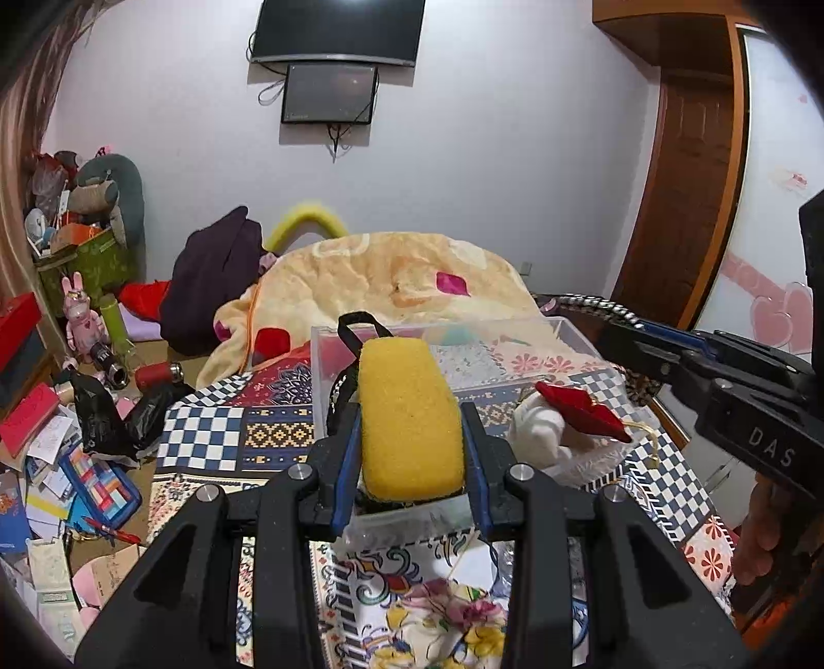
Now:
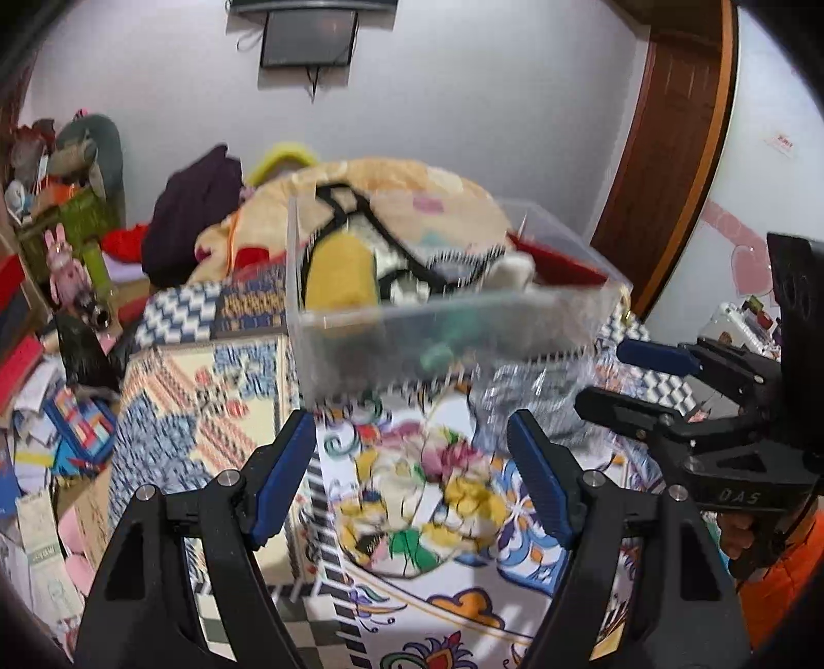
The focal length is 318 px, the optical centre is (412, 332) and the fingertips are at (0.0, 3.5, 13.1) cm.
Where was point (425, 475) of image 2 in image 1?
[448, 625]
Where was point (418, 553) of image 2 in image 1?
out of view
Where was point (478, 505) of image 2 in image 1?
[492, 646]
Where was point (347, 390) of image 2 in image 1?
[377, 546]
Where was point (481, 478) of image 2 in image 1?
[498, 625]
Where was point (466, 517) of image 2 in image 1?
[481, 657]
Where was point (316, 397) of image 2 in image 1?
[348, 552]
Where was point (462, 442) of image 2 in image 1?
[483, 597]
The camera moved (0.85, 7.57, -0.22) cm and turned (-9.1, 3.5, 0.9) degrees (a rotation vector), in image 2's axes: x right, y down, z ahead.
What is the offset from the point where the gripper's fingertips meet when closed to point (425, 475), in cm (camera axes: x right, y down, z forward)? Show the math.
Match in image 1: (448, 625)
Lens distortion: too large to triangulate
Estimated depth ≈ 15.4 cm
Right of the camera ≈ 0.7 cm
Down from the camera ≈ 7.5 cm
Offset = (right, down, depth) − fingertips = (0.7, 7.5, 15.4) − (0.0, 3.5, 13.1) = (0.7, 4.0, 2.3) cm
Would closing now pinch that exact spot? no
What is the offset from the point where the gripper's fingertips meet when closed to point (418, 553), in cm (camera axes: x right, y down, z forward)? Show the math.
Match in image 1: out of view, so can't triangulate
Estimated depth ≈ 12.3 cm
Right of the camera ≈ 0.3 cm
Down from the camera ≈ 10.5 cm
Offset = (right, down, depth) − fingertips = (0.3, 10.5, 12.3) − (0.0, 3.5, 13.1) = (0.3, 7.0, -0.8) cm
Would closing now pinch that exact spot? no
